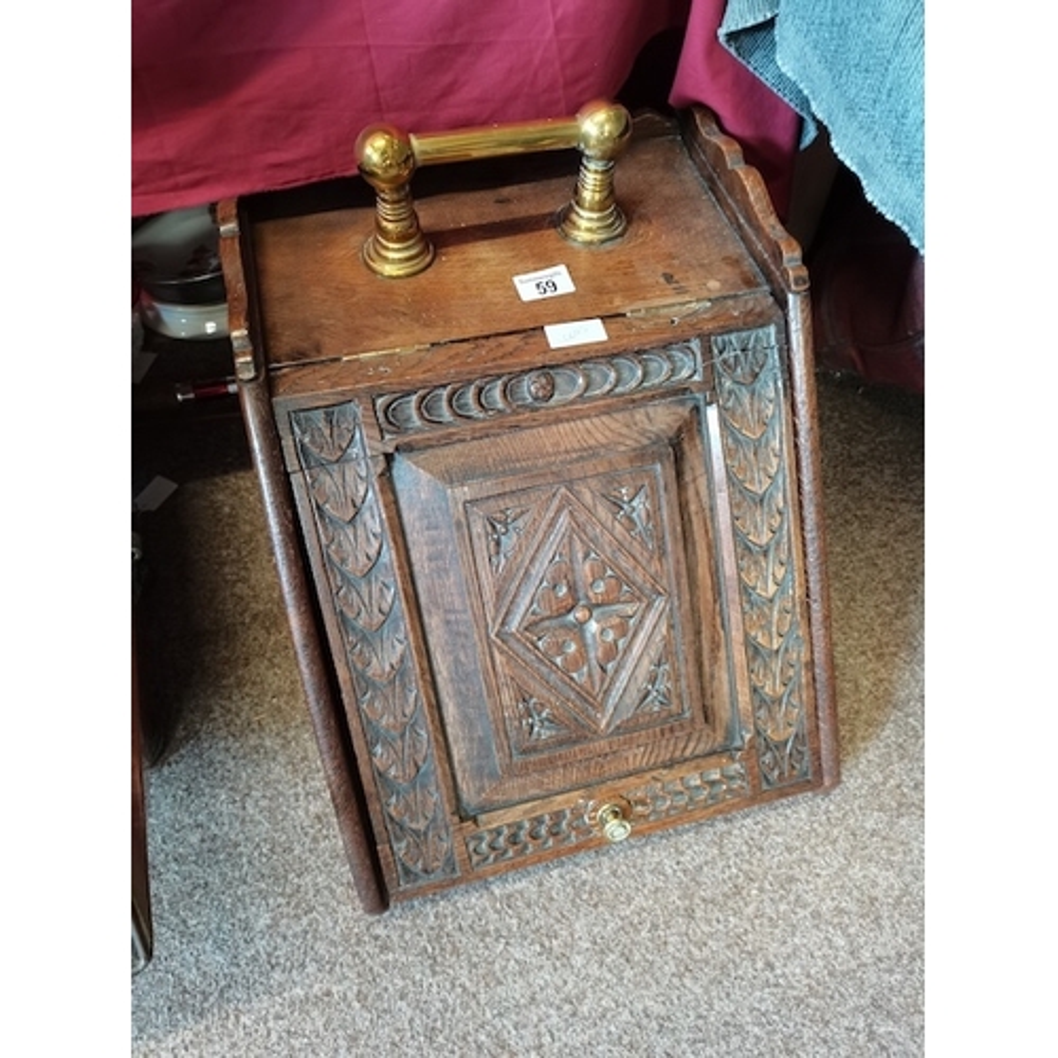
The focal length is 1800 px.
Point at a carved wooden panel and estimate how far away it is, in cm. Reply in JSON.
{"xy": [568, 599], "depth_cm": 120.6}
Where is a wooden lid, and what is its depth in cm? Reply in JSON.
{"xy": [494, 257], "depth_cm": 119.8}
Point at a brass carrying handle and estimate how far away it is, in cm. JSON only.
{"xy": [489, 142], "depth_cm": 115.2}
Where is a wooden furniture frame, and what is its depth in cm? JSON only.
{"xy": [542, 504], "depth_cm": 118.2}
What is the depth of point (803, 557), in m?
1.23
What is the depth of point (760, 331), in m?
1.17
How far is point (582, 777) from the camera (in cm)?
124.6
